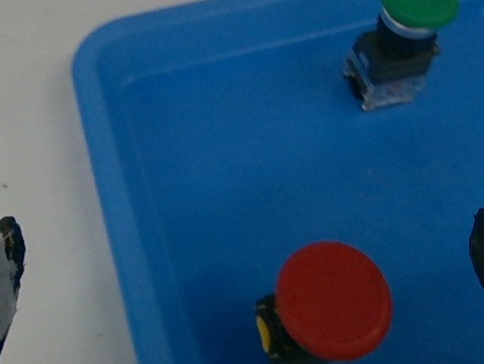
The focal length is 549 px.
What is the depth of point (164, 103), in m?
0.32
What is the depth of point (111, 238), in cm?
23.8
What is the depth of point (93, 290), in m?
0.26
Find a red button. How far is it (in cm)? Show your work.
Pixel: (336, 302)
Opposite edges: (295, 339), (374, 261)
Span in the image = √((374 - 295)² + (339 - 261)²) = 111 px
True span ≈ 3.8 cm
Depth = focal length · true span / span in the image = 549 · 3.8 / 111 = 18.8 cm
